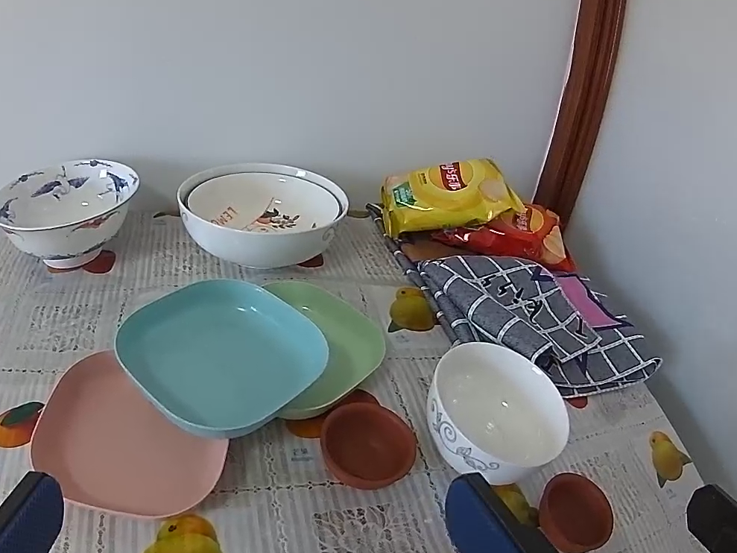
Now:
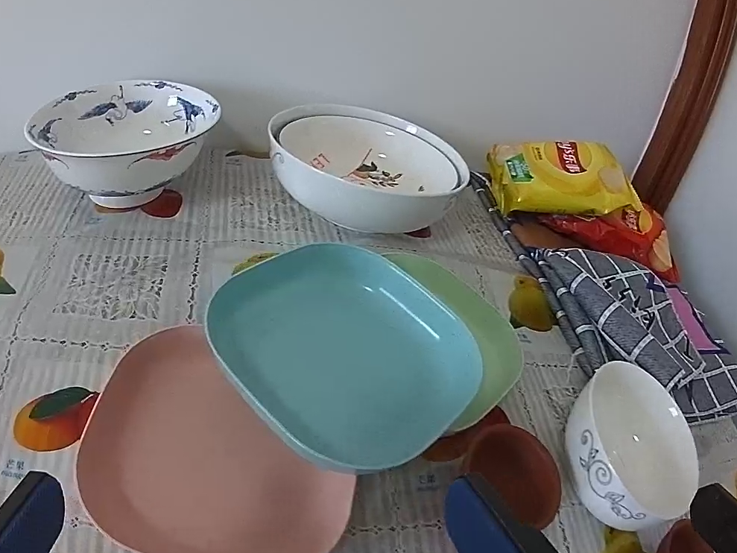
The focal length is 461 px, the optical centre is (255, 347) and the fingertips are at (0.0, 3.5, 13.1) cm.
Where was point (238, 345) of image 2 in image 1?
[144, 361]
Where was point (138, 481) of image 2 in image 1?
[76, 463]
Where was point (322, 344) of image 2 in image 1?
[206, 354]
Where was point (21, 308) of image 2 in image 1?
out of view
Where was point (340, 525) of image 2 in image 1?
[215, 477]
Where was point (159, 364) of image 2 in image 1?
[90, 381]
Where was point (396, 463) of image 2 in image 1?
[247, 424]
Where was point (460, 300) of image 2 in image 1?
[333, 311]
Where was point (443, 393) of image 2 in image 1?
[295, 378]
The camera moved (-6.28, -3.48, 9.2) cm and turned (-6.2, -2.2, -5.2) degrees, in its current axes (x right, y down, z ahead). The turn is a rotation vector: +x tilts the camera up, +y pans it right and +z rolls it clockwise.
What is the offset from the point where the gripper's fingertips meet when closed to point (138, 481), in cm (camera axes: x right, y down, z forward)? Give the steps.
In image 1: (76, 463)
Lens distortion: noticeable, but triangulation still works here
With the camera's turn undone = (76, 463) rotated by (6.2, 2.2, 5.2) degrees = (92, 395)
Shift in y = 395 - 481 = -86 px
Pixels from centre = 395 - 347 = 48 px
Depth = (focal length · move down - pixels from centre · move ahead) / shift = (461 · (-3.48) - 48 · 9.2) / (-86) = (-1604.28 - 441.6) / (-86) = -2045.88 / (-86) = 23.8 cm
Right of the camera ≈ -6.4 cm
Down from the camera ≈ 7.3 cm
Offset = (right, down, depth) - fingertips = (-6.4, 7.3, 23.8) - (0.0, 3.5, 13.1) = (-6.4, 3.8, 10.7) cm
Would the fingertips close on that exact spot? no
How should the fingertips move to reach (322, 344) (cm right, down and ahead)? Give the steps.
In image 1: (206, 354)
Lens distortion: small
With the camera's turn undone = (206, 354) rotated by (6.2, 2.2, 5.2) degrees = (225, 300)
Shift in x = 225 - 322 = -97 px
Pixels from centre = 225 - 255 = -30 px
Depth = (focal length · move right - pixels from centre · move ahead) / shift = (461 · (-6.28) - (-30) · 9.2) / (-97) = (-2895.08 - (-276)) / (-97) = -2619.08 / (-97) = 27.0 cm
Right of the camera = (x - centre x) · depth / focal length = (322 - 255) · 27.0 / 461 = 3.9 cm
Down from the camera = (y - centre y) · depth / focal length = (344 - 347) · 27.0 / 461 = -0.2 cm
Offset = (right, down, depth) - fingertips = (3.9, -0.2, 27.0) - (0.0, 3.5, 13.1) = (3.9, -3.7, 13.9) cm
Would the fingertips close on that exact spot? no
